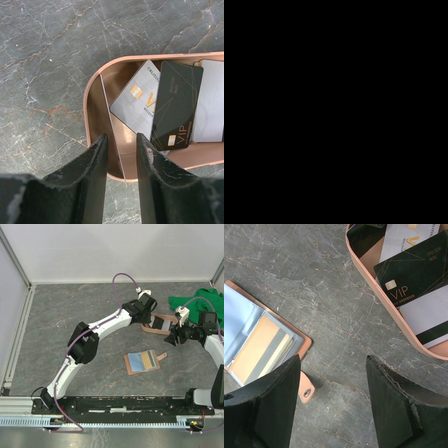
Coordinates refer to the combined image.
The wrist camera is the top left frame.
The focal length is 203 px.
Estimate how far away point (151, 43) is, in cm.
19.7
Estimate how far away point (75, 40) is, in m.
0.180
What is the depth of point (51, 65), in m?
0.179
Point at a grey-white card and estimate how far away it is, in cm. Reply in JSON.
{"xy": [135, 105], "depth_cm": 17.1}
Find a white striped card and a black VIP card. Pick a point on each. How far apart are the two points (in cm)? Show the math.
White striped card: pixel (214, 103), depth ≈ 21.2 cm
Black VIP card: pixel (177, 105), depth ≈ 19.3 cm
Difference across the image ≈ 4.4 cm
Depth difference = 21.2 - 19.3 = 1.9 cm
Straight-line distance = √(difference across the image² + depth difference²) = √(4.4² + 1.9²) = 4.8 cm
